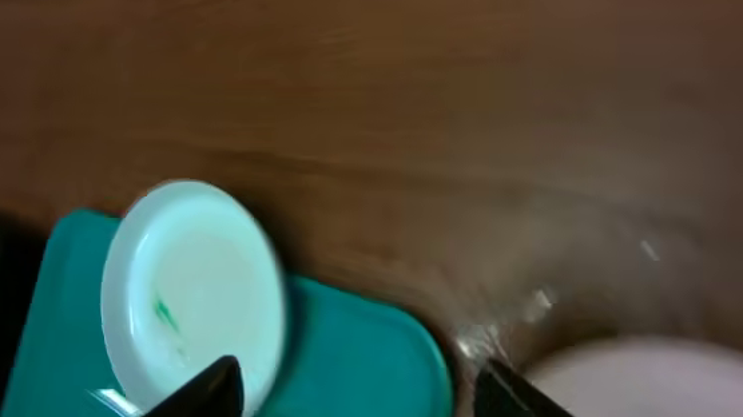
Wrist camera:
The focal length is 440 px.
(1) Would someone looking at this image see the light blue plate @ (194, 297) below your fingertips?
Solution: No.
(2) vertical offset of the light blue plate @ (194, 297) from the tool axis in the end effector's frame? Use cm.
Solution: Move 12.6 cm down.
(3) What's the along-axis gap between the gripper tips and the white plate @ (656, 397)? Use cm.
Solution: That'd be 9.0 cm.
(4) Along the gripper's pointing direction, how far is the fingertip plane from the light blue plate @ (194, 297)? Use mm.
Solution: Approximately 214 mm.
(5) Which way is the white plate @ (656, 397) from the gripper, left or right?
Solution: Looks like right.
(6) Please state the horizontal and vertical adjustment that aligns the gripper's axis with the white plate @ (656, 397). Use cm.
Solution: Move the gripper 15.1 cm right and 10.0 cm down.
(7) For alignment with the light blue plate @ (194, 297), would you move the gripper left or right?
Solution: Confirmed: left.
